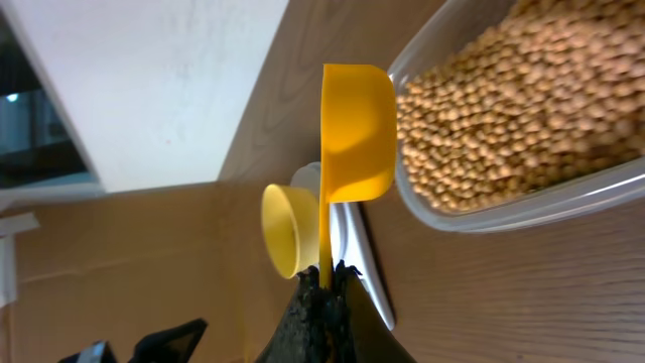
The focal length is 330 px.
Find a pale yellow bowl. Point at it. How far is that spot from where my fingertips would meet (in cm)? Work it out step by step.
Where the fingertips would meet: pixel (318, 299), depth ≈ 9.5 cm
Pale yellow bowl: pixel (289, 203), depth ≈ 37.1 cm
Forward = object depth - fingertip depth = 37.1 - 9.5 = 27.6 cm
Right of the fingertips ≈ -3.3 cm
Down from the fingertips ≈ -0.8 cm
Distance = sqrt(forward^2 + right^2 + down^2) = sqrt(27.6^2 + (-3.3)^2 + (-0.8)^2) = 27.8 cm
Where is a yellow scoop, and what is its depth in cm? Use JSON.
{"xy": [350, 114], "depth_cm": 12.3}
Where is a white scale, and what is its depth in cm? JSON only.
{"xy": [350, 242], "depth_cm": 37.9}
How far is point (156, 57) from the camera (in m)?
0.557
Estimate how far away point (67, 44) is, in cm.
49.2
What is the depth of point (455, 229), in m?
0.190
